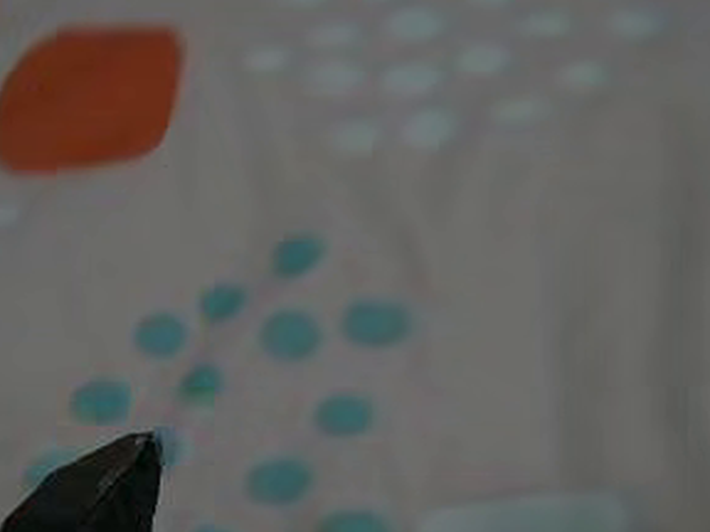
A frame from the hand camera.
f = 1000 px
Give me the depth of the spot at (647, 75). Roughly 28.4 cm.
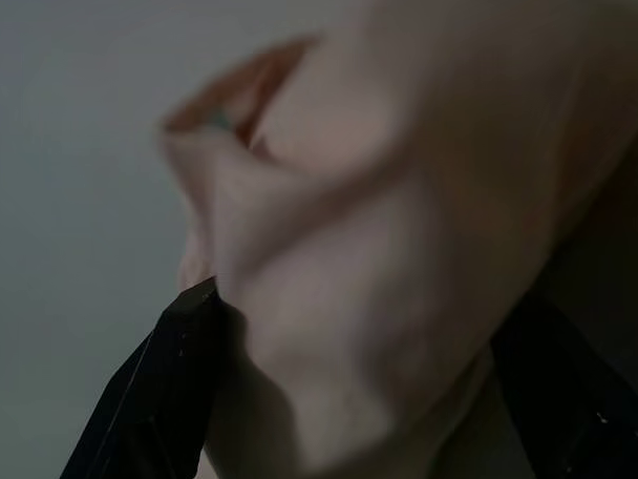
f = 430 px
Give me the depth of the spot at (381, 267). Roughly 6.4 cm.
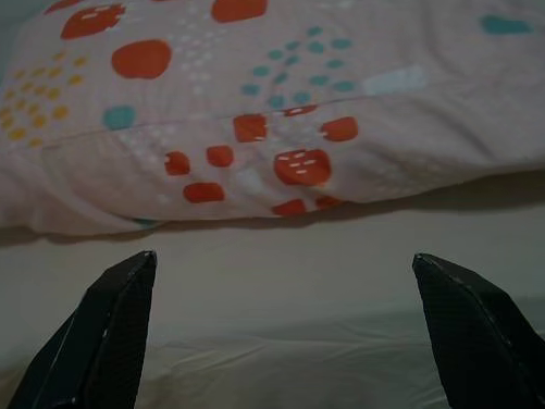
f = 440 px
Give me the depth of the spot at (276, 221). Roughly 44.1 cm.
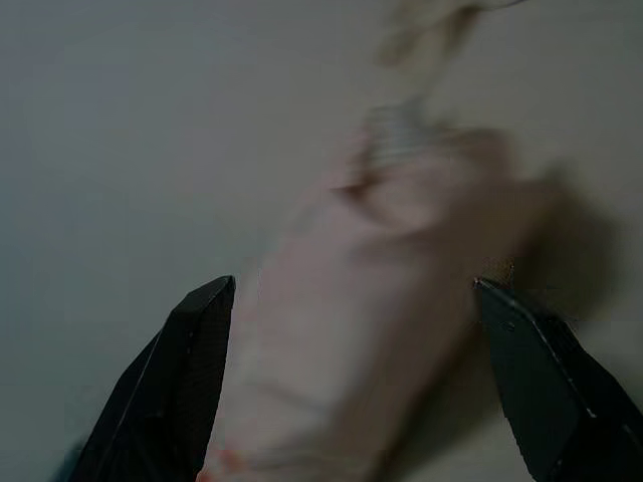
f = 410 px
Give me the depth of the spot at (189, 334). Roughly 7.9 cm.
